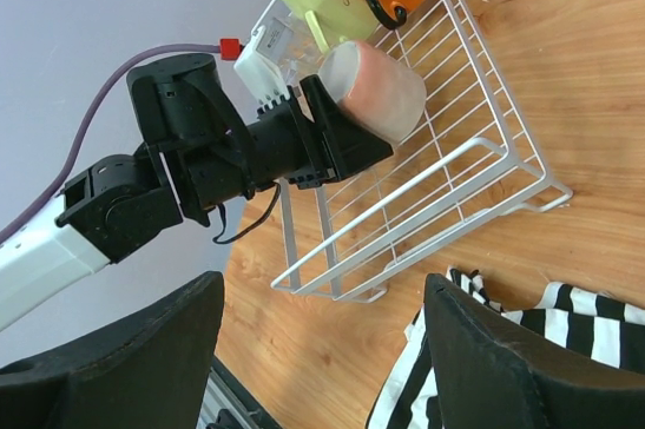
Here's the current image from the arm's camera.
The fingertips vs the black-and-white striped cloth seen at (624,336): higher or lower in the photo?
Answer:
In the photo, the fingertips appear higher than the black-and-white striped cloth seen at (624,336).
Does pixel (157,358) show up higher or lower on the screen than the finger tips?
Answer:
In the frame, pixel (157,358) appears lower than the finger tips.
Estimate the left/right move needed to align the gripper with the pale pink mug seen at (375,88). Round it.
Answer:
Looks like 4 cm right.
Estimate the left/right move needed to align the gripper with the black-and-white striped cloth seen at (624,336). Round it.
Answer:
Looks like 21 cm right.
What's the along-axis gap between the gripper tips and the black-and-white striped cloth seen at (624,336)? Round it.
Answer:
7 cm forward.
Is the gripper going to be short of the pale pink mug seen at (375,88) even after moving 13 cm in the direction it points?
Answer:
yes
